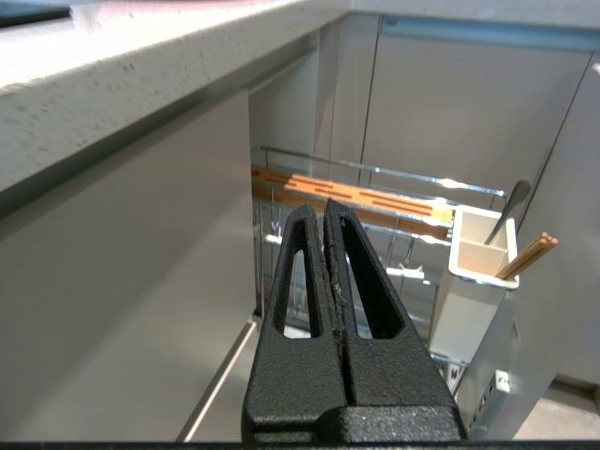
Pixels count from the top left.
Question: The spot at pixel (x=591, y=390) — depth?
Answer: About 96.6 centimetres

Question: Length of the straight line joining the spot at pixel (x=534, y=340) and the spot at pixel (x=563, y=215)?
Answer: About 16.5 centimetres

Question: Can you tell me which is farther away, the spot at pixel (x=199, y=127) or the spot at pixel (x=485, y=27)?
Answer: The spot at pixel (x=485, y=27)

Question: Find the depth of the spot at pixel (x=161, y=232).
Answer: About 33.1 centimetres

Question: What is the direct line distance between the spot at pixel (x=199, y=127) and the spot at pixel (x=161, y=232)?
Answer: About 9.6 centimetres

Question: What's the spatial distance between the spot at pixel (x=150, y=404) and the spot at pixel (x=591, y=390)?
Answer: About 103.0 centimetres

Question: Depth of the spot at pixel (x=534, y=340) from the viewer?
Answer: About 52.2 centimetres

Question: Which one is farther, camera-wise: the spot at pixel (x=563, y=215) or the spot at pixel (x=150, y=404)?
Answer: The spot at pixel (x=563, y=215)

